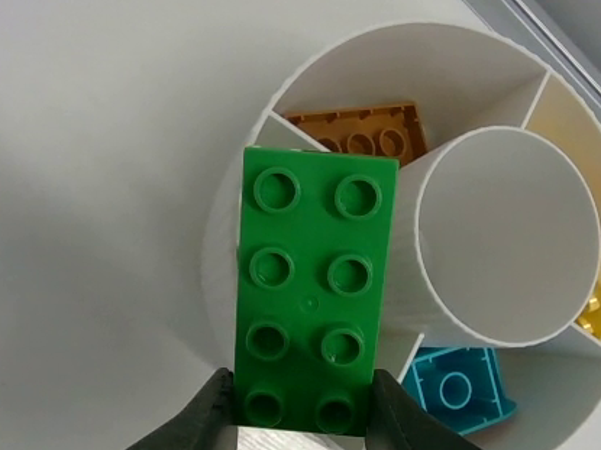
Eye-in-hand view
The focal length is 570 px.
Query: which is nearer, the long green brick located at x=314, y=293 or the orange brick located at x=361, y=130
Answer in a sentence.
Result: Out of the long green brick located at x=314, y=293 and the orange brick located at x=361, y=130, closest to the camera is the long green brick.
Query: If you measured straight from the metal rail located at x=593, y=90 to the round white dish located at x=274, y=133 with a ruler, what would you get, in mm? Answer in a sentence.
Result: distance from the metal rail to the round white dish is roughly 274 mm
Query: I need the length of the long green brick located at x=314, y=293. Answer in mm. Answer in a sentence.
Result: The actual length of the long green brick located at x=314, y=293 is close to 64 mm.
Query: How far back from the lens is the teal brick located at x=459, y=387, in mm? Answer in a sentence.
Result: From where the picture was taken, the teal brick located at x=459, y=387 is about 208 mm away.
